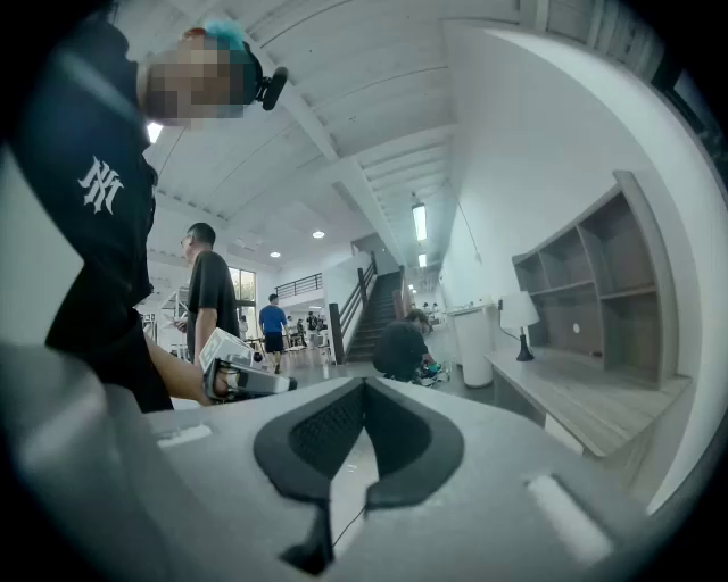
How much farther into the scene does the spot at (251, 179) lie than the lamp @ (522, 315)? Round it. It's 0.9 m farther away.
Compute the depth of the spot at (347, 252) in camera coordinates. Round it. It's roughly 4.2 m from the lens.
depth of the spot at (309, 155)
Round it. Depth: 1.5 m.
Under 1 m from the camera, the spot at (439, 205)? No.
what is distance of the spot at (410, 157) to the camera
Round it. It's roughly 1.8 m from the lens.
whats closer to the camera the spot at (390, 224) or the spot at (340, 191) Going with the spot at (340, 191).
